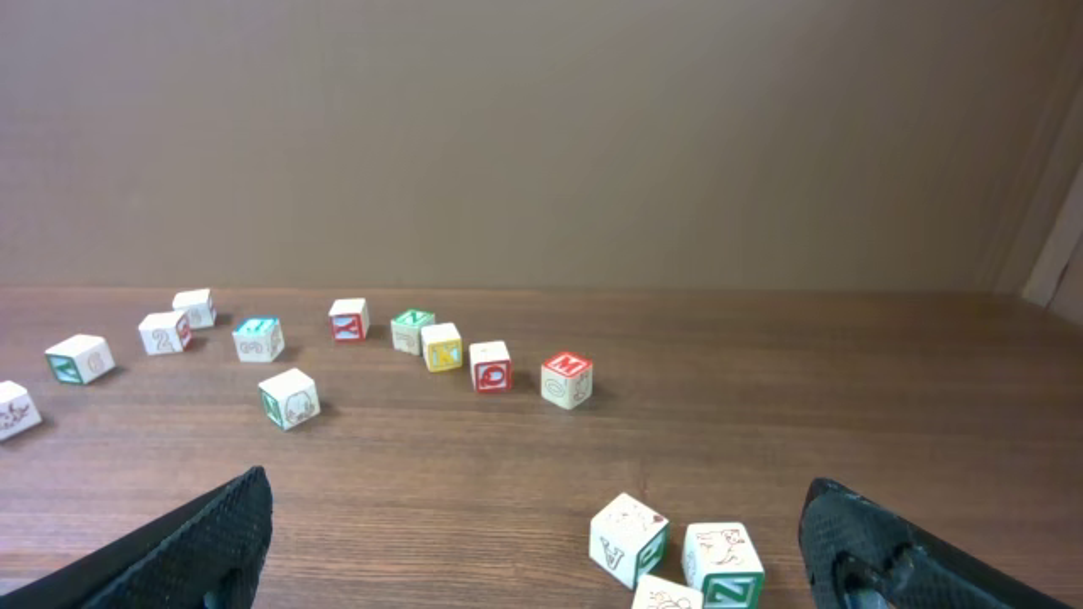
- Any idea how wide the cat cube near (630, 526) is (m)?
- I'd put it at 0.041 metres.
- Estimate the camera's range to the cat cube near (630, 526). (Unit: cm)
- It's roughly 28.9 centimetres from the lens.
